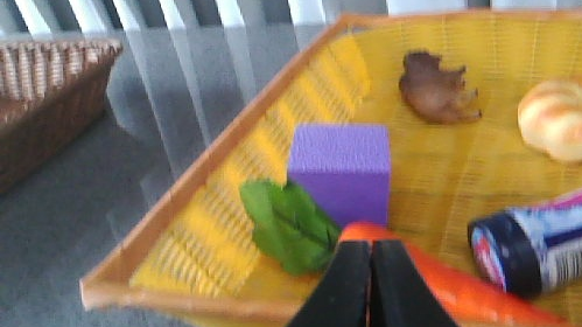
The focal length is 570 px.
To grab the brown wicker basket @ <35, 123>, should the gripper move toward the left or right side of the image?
Left
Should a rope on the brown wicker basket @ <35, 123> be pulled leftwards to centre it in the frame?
No
